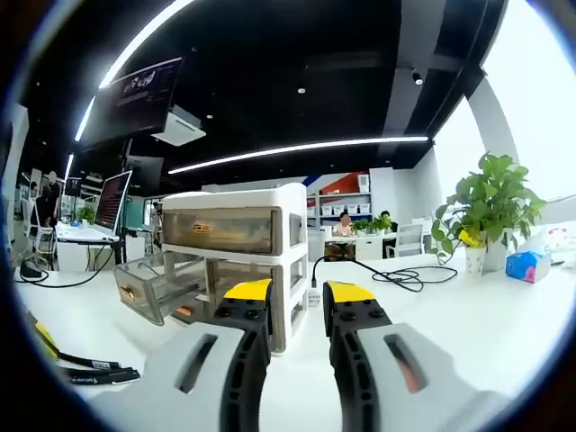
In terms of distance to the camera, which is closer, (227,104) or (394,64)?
(394,64)

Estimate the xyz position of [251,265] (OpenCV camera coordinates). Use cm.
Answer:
(-5.4, 7.8, 21.9)

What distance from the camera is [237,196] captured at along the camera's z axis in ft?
0.769

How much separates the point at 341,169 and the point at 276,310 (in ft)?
18.043

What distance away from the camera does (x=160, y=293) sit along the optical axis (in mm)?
156

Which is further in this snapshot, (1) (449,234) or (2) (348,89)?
(2) (348,89)

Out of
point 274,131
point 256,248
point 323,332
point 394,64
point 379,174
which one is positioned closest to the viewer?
point 256,248

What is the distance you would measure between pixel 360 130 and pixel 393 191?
2206 mm

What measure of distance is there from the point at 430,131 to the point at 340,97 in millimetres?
2165

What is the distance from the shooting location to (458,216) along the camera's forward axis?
0.475m

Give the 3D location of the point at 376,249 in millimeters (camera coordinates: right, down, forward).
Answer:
(1246, 747, 2684)

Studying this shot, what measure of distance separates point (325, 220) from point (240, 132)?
3.143 metres

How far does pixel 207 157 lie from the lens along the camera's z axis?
172.58 inches

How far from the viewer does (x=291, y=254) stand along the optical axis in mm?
245

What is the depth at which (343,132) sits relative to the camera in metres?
3.690

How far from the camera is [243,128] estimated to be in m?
3.473

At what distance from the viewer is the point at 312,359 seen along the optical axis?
7.16 inches
